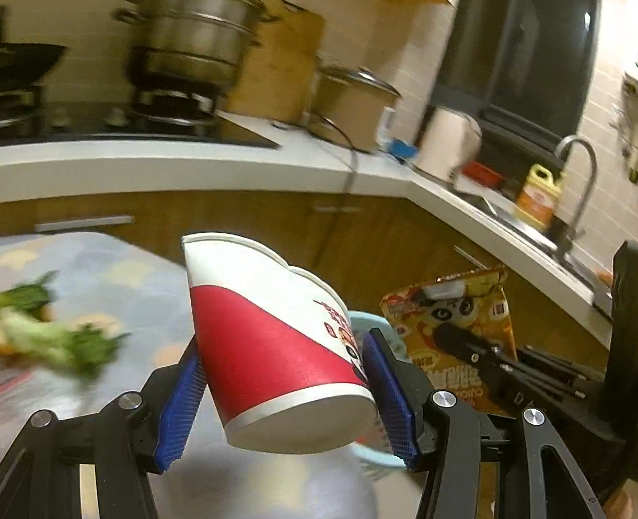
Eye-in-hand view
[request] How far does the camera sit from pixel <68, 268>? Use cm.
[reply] Its depth is about 28.0 cm.
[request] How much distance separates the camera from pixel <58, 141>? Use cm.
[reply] It's about 32.3 cm away.
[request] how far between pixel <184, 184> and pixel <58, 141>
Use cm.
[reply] That's roughly 21.1 cm.
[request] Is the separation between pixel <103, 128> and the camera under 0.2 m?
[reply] no
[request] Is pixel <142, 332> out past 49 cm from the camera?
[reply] no
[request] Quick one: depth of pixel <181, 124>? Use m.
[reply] 0.554 m, roughly.
